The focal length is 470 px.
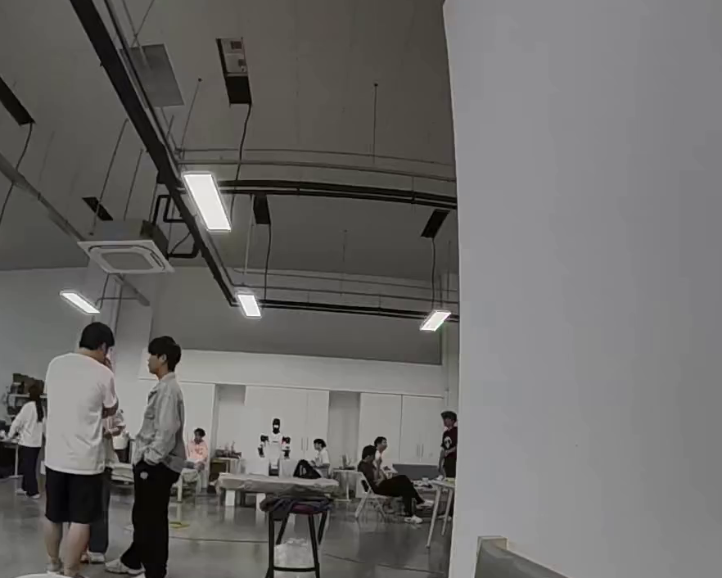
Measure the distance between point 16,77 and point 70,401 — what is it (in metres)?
5.157

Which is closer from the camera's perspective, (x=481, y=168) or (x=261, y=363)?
(x=481, y=168)

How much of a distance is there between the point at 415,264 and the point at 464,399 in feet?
30.125

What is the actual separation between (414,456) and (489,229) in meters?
7.957

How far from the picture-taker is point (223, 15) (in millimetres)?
4602

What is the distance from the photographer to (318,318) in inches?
370.38

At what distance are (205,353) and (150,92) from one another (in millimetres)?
5175

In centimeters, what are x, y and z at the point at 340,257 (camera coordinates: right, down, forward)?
(-44.8, -69.6, 1023.2)

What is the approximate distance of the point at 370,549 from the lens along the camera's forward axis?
4.374 m

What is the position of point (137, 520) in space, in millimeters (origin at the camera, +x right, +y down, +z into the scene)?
(-1489, 1459, 2562)

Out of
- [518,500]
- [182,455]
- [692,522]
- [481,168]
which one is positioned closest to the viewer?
[692,522]

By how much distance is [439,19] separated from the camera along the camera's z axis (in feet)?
15.320

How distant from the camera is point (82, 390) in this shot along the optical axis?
242.2 cm

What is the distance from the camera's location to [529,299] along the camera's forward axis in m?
1.031

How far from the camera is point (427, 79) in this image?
18.309 feet

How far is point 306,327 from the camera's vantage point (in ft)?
30.569

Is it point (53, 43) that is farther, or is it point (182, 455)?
point (53, 43)

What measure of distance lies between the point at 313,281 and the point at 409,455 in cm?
438.5

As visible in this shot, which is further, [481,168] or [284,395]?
[284,395]

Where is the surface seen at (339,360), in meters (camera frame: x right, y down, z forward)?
(-0.426, 1.402, 9.107)

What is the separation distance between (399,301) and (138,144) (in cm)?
639.8

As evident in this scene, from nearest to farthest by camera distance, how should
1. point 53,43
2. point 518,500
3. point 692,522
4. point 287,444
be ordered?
1. point 692,522
2. point 518,500
3. point 53,43
4. point 287,444

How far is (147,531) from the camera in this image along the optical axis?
253.8 cm
